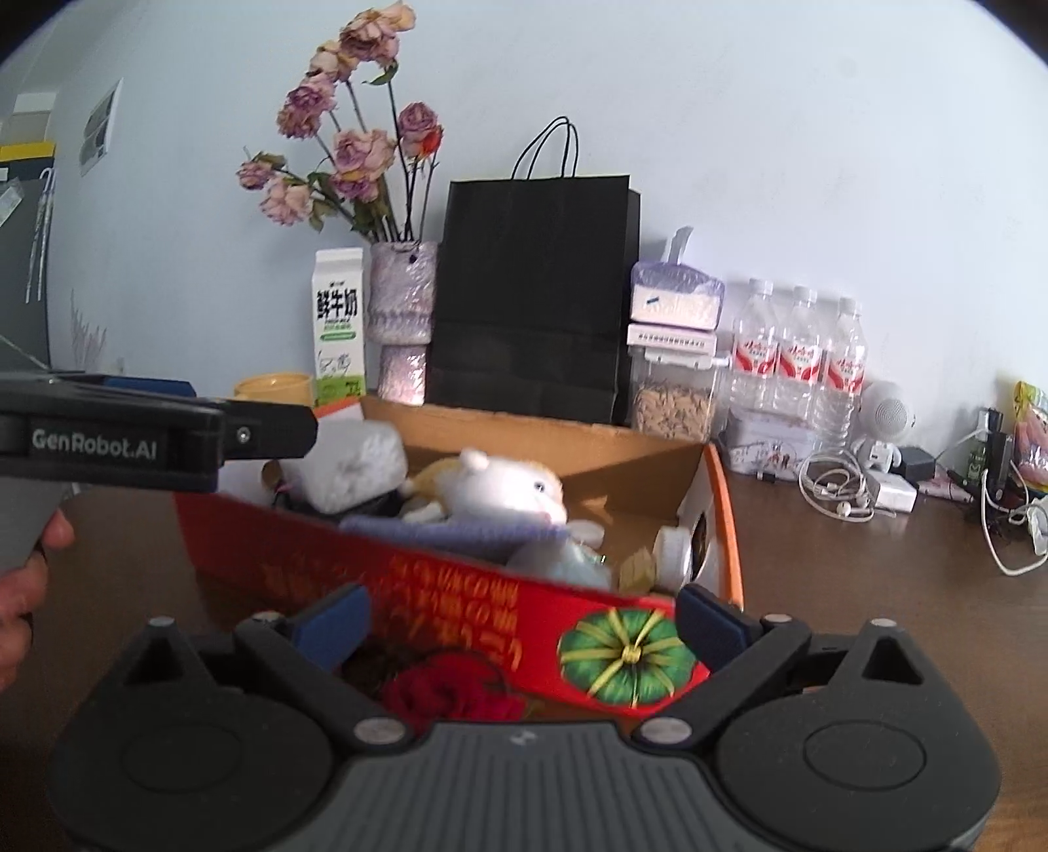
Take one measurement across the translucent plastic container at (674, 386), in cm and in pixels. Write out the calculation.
Real size ≈ 9.9 cm
Edge pixels: (631, 390), (715, 400)
Size in pixels = √((715 - 631)² + (400 - 390)²) = 85 px
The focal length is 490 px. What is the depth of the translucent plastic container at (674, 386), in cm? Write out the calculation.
Distance = focal length · real size / size in pixels = 490 · 9.9 / 85 = 57.1 cm
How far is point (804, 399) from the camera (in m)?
0.545
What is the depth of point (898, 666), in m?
0.066
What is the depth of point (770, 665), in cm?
7.0
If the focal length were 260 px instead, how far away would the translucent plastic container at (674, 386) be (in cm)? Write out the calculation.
Distance = focal length · real size / size in pixels = 260 · 9.9 / 85 = 30.3 cm
